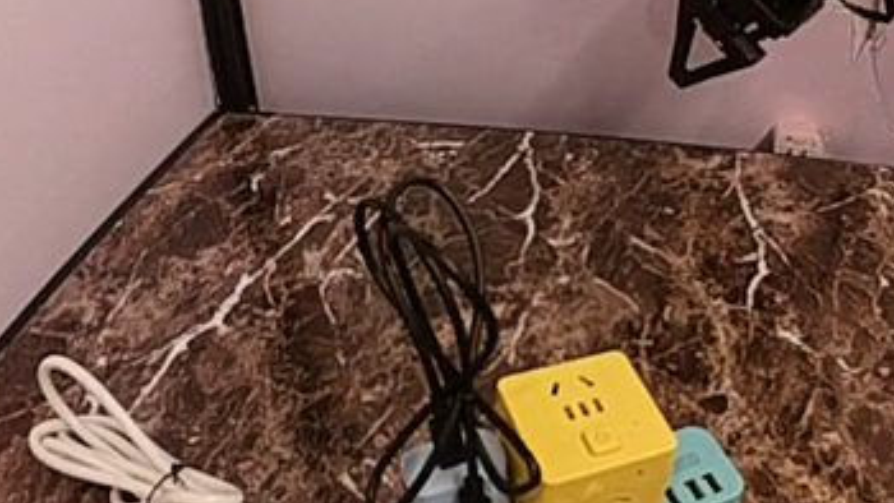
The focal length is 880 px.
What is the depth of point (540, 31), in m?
0.763
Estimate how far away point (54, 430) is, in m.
0.424
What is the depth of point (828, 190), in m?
0.657
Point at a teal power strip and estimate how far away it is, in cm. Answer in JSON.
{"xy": [703, 496], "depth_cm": 39.1}
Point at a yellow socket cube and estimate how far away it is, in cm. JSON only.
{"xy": [586, 417], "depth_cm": 35.0}
